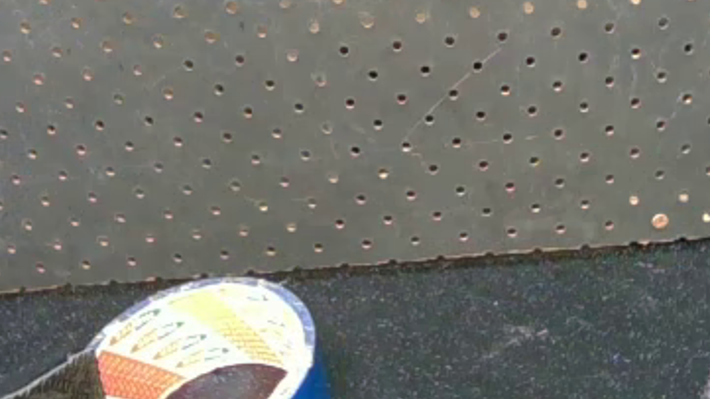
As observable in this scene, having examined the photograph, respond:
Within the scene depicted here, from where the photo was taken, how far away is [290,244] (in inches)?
13.86

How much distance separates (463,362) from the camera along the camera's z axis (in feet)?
0.956

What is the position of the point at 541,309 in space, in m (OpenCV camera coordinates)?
(0.091, 0.053, 0.310)

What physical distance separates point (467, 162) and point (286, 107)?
0.095 meters

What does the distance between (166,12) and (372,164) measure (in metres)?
0.124

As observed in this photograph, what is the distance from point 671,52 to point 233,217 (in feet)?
0.777

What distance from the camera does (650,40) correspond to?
0.293m

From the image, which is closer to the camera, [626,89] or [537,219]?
[626,89]

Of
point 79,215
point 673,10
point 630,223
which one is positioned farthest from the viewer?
point 79,215

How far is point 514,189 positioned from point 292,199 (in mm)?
116

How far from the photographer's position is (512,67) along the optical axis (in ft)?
0.998

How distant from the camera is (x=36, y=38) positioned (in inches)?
12.74

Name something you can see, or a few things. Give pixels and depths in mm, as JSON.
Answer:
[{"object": "blue tape roll", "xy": [205, 386], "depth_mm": 303}]

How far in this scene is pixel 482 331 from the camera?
1.001 ft

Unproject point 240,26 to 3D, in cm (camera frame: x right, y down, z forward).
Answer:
(-5.4, -8.4, 31.1)

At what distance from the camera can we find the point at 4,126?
34.3 cm

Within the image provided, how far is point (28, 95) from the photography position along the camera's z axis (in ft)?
1.100

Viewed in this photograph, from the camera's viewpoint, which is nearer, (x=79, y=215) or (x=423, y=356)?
(x=423, y=356)
